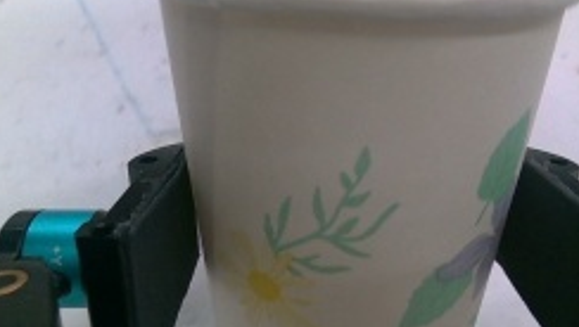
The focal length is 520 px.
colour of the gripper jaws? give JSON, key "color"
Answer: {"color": "black"}
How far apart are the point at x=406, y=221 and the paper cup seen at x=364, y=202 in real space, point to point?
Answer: 0.7 cm
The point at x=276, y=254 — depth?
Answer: 7.8 cm
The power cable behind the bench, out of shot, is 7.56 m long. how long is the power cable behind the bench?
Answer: The power cable behind the bench is 7.56 m long.
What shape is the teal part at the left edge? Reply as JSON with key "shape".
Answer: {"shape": "cylindrical"}
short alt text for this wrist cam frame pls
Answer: Gripper holding a floral-print cup
